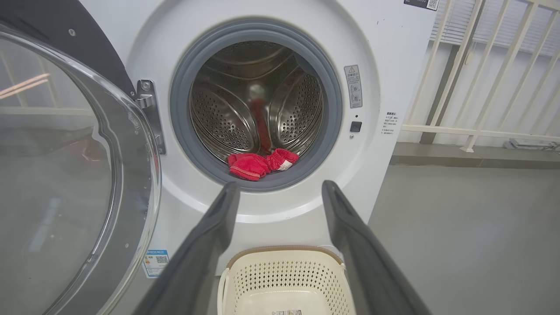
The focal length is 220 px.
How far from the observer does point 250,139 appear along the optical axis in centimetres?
79.6

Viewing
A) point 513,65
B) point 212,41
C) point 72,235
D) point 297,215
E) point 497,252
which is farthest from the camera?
point 513,65

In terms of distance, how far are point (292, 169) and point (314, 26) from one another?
0.291 meters

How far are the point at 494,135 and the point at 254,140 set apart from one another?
1754mm

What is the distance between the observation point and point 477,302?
0.567 metres

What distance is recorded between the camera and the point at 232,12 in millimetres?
328

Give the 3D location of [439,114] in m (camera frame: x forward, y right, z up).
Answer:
(1.475, 1.128, 0.266)

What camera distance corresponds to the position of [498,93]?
1350mm

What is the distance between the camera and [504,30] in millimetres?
1183

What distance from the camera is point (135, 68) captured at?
343 millimetres

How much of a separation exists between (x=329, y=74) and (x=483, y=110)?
1631mm

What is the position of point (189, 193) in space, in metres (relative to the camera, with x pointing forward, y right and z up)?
(0.464, -0.199, -0.090)

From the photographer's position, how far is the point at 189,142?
1.366 ft

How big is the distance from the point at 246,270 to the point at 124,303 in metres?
0.307

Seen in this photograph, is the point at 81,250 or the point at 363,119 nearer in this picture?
the point at 81,250

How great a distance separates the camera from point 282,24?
346 mm

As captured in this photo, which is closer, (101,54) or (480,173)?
(101,54)

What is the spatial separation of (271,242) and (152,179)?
0.360 m

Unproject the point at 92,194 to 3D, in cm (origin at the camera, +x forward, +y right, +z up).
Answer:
(27.5, -25.1, -5.6)

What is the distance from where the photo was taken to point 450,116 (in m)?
1.488

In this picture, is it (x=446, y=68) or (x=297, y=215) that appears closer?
(x=297, y=215)

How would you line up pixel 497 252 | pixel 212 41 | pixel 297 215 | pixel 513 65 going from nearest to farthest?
pixel 212 41
pixel 297 215
pixel 497 252
pixel 513 65

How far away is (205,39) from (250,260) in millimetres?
489
